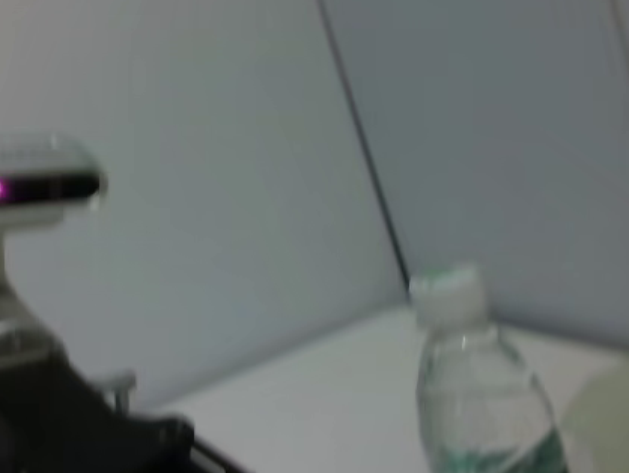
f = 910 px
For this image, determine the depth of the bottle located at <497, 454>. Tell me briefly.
The depth is 15.6 inches.

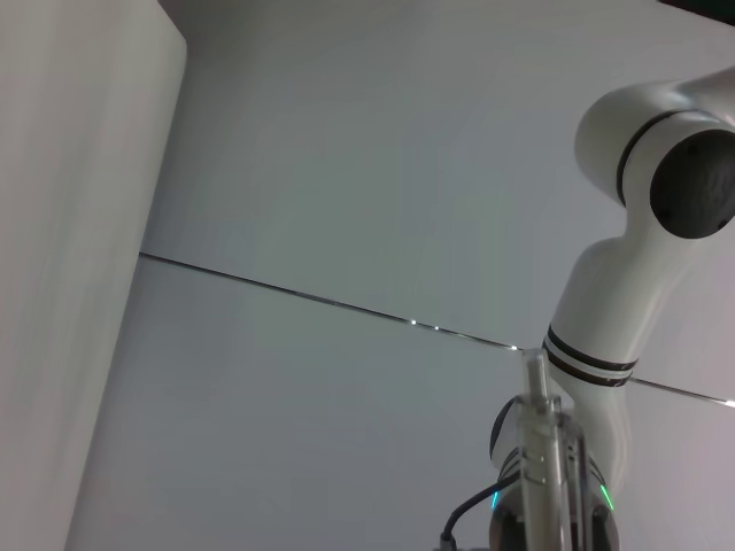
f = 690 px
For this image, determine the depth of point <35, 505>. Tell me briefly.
The depth is 22.6 inches.

